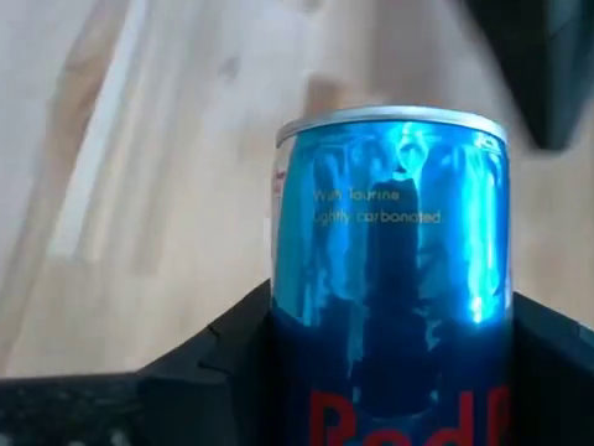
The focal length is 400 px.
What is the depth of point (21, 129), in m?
0.159
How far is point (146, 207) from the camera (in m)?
0.169
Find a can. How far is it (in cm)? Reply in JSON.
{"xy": [394, 307], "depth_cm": 6.5}
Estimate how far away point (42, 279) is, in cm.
15.1
